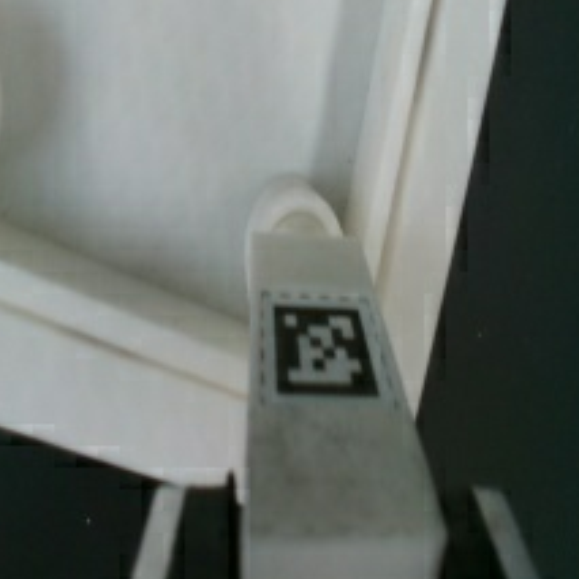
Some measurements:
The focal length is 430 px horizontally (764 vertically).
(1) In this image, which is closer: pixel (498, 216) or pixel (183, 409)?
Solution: pixel (183, 409)
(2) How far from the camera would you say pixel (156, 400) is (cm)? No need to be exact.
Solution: approximately 14 centimeters
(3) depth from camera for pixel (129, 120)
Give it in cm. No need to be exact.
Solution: approximately 15 centimeters
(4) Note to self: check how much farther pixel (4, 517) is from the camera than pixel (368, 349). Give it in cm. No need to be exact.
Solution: approximately 8 centimeters
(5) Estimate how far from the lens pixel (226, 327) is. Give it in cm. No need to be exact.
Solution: approximately 16 centimeters
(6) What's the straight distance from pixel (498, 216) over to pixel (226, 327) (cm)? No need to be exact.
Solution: approximately 12 centimeters
